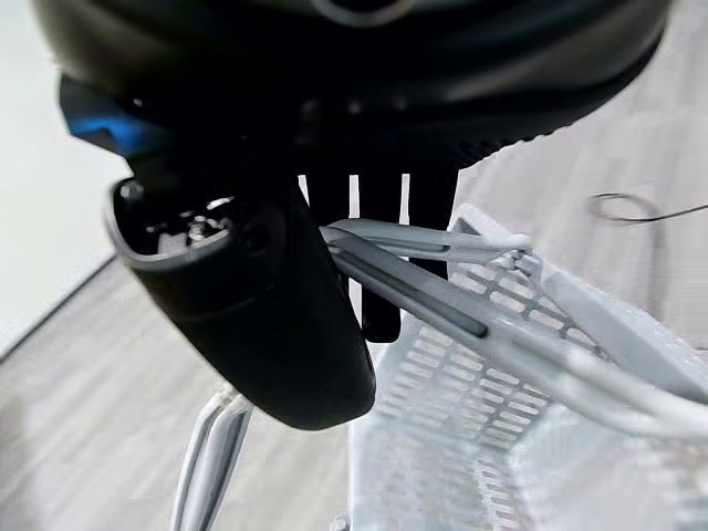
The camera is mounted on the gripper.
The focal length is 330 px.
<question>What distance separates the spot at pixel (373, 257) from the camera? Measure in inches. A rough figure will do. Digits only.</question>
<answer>3</answer>
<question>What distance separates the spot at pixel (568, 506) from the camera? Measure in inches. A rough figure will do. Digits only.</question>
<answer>11</answer>
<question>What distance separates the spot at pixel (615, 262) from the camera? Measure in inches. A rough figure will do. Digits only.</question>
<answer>30</answer>
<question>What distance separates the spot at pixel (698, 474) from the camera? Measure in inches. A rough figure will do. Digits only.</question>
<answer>8</answer>
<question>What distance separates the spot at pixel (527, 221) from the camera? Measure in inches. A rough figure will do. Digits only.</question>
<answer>38</answer>
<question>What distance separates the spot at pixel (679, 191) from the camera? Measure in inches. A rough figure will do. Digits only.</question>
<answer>31</answer>
